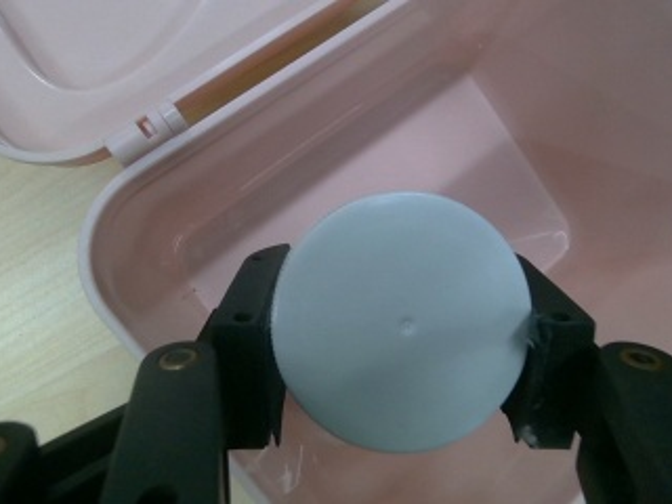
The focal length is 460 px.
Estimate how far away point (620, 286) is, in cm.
22.3
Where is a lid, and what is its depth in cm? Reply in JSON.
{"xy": [61, 78], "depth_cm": 13.6}
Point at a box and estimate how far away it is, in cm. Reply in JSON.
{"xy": [578, 114], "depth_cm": 22.8}
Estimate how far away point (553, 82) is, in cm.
22.9
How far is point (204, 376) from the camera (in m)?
0.066
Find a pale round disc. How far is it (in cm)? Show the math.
Location: (402, 309)
Edge pixels: (271, 322), (530, 322)
Span in the image = 530 - 271 = 259 px
True span: about 4.5 cm
Distance = focal length * true span / span in the image = 460 * 4.5 / 259 = 8.0 cm
